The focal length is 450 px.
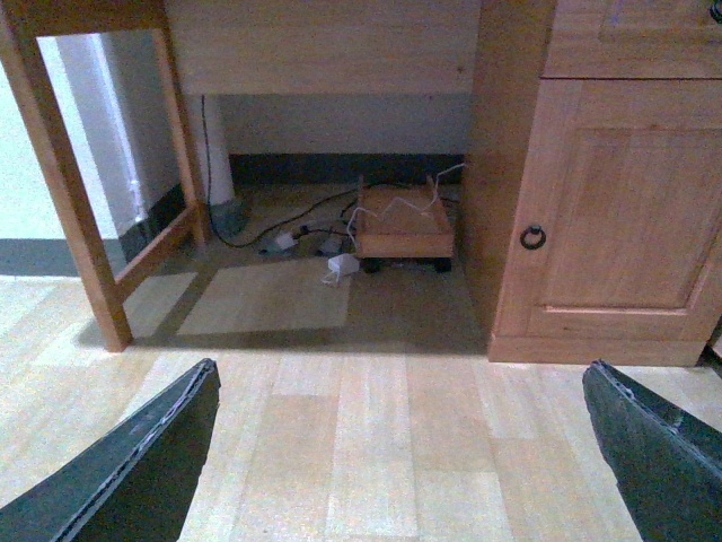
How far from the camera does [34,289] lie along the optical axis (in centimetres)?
115.2

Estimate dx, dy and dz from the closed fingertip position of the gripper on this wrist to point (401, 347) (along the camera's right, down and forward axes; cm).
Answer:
(7.7, 12.9, 86.2)

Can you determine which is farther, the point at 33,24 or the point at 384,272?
the point at 384,272

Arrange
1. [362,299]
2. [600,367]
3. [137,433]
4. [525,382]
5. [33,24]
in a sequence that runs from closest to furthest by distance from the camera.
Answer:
[137,433] < [600,367] < [33,24] < [525,382] < [362,299]

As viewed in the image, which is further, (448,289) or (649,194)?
(448,289)

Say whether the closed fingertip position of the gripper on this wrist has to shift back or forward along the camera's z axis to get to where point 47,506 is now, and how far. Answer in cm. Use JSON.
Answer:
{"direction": "back", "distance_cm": 3.9}

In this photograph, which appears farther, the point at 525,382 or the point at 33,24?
the point at 525,382

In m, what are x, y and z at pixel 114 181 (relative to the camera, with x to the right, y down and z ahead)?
(-0.618, -0.238, 1.117)

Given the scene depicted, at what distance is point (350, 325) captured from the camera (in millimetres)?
1031

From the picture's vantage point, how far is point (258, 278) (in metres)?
1.209

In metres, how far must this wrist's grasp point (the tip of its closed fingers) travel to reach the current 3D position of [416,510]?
0.631

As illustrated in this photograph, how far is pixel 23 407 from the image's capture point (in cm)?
81.3

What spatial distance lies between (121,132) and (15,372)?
0.587 metres

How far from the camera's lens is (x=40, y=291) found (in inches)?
44.97

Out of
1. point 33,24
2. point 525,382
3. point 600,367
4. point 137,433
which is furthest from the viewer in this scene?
point 525,382

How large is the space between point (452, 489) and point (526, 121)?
0.582 m

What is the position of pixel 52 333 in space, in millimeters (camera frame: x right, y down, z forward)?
(-694, 129, 1000)

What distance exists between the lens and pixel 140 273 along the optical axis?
1.011 metres

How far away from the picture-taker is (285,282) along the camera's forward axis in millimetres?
1193

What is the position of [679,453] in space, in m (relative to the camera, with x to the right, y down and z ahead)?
(0.053, 0.029, 0.074)

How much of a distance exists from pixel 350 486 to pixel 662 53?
2.528 ft

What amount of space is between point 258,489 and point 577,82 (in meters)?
0.764

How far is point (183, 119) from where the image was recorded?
1169mm

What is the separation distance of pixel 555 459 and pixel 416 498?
23.7 cm

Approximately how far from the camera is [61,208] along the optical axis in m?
0.777

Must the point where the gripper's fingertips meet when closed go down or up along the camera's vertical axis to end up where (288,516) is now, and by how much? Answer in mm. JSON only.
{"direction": "down", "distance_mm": 320}
